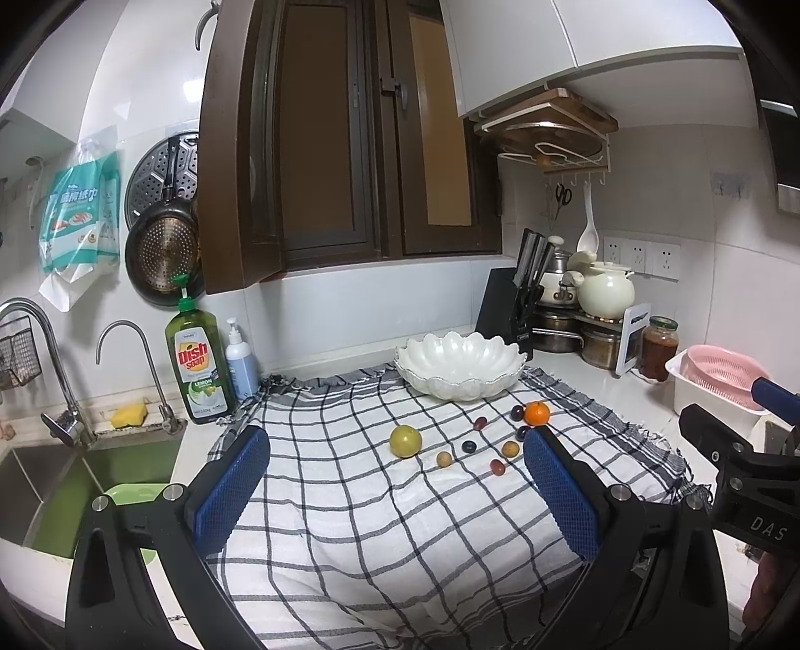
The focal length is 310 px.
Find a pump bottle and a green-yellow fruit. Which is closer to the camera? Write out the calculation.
Pump bottle: pixel (241, 367), depth ~ 57.1 cm
Green-yellow fruit: pixel (405, 440), depth ~ 42.5 cm
Compare the depths: 42.5 < 57.1
Closer to the camera: green-yellow fruit
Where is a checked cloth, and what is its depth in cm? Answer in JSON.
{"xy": [350, 499], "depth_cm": 35.7}
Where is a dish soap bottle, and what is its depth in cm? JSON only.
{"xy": [199, 360], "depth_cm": 49.4}
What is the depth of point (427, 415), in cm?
54.8
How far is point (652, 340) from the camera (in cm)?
53.9
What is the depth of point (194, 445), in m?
0.46
